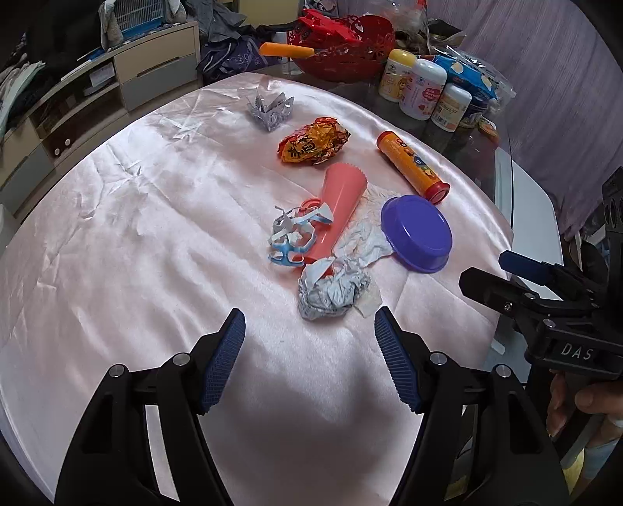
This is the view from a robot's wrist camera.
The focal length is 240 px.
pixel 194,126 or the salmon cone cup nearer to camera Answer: The salmon cone cup.
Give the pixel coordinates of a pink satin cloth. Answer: 117,253
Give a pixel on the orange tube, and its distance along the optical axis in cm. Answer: 413,167, 22 centimetres
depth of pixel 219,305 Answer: 15 centimetres.
